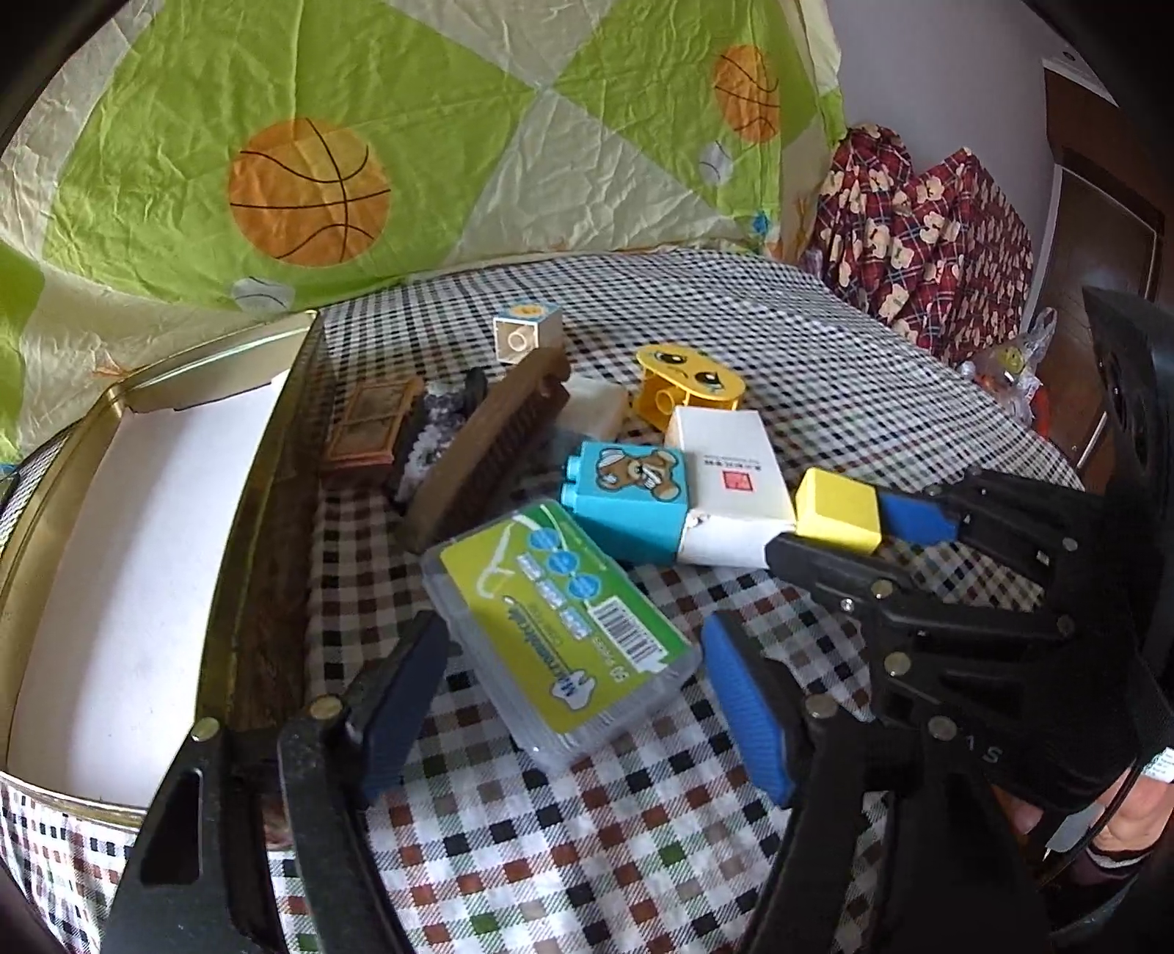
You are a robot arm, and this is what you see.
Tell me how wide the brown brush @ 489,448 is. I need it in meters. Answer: From the image, the width of the brown brush @ 489,448 is estimated at 0.027 m.
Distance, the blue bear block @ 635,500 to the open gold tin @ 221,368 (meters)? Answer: Between the blue bear block @ 635,500 and the open gold tin @ 221,368, the distance is 0.301 m.
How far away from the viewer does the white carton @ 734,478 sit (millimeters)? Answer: The white carton @ 734,478 sits 162 mm from the camera.
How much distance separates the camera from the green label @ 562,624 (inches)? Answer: The camera sees the green label @ 562,624 at a depth of 4.5 in.
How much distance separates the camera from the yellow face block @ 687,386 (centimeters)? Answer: From the viewpoint of this photo, the yellow face block @ 687,386 is 20.5 cm away.
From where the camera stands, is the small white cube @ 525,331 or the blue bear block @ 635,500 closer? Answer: In this photo, of the small white cube @ 525,331 and the blue bear block @ 635,500, the one closer to the camera is the blue bear block.
